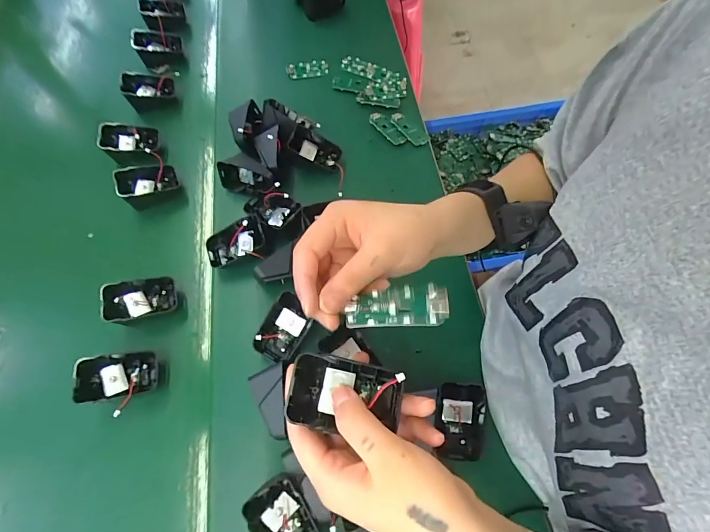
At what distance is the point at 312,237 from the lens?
0.248m

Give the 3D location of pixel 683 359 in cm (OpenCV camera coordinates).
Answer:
(15.9, 4.5, 17.6)

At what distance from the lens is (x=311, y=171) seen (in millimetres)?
474

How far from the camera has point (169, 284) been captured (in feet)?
1.346

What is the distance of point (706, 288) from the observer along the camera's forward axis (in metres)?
0.166

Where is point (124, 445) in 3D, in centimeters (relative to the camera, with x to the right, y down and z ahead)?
(-24.2, 18.9, 38.2)

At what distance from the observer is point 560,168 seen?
33.8 centimetres

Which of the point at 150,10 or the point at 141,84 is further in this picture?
the point at 150,10

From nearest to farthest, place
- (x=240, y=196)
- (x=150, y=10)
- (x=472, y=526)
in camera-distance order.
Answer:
(x=472, y=526) → (x=240, y=196) → (x=150, y=10)

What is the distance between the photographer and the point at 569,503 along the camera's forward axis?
24.1 centimetres

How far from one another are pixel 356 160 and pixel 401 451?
388 millimetres

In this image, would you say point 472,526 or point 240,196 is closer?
point 472,526

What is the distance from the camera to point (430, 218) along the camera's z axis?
0.276 m

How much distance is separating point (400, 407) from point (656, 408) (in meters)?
0.133

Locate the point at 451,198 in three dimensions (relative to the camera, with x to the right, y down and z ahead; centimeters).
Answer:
(8.2, -5.8, 31.1)

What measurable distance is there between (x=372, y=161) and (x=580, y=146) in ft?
0.870

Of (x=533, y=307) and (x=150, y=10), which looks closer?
(x=533, y=307)

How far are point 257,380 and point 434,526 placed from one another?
20.5cm

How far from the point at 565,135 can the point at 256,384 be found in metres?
0.358

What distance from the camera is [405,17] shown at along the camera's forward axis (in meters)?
1.178

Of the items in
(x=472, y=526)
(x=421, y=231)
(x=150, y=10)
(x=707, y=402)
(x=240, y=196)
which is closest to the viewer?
(x=707, y=402)

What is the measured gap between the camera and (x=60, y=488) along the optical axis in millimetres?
355

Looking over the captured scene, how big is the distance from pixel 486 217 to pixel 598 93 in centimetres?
12.5
